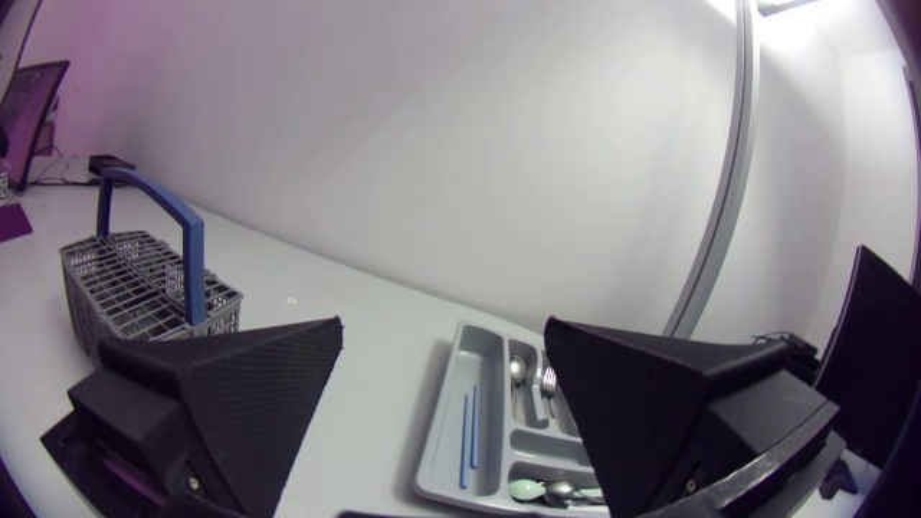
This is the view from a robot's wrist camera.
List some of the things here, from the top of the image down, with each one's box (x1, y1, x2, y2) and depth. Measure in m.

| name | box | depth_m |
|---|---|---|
| gray cutlery tray | [414, 322, 609, 517] | 0.340 |
| metal spoon | [509, 355, 527, 420] | 0.536 |
| metal fork | [540, 367, 557, 419] | 0.520 |
| light green spoon | [509, 479, 545, 502] | 0.270 |
| metal spoon | [545, 481, 606, 506] | 0.276 |

